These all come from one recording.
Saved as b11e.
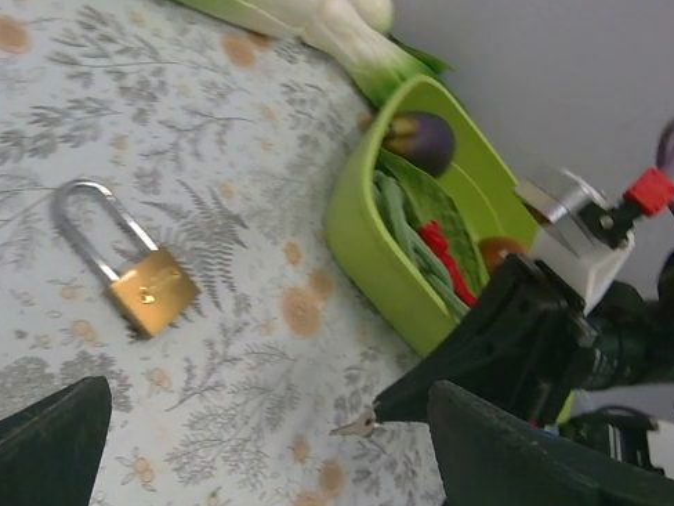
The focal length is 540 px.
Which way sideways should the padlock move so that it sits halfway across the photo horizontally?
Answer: right
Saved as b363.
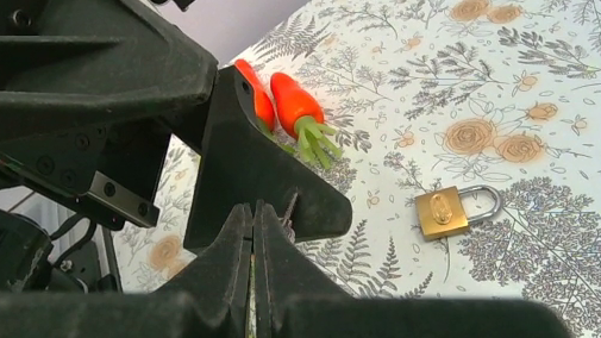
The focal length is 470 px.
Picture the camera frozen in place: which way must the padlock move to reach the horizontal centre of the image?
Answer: left
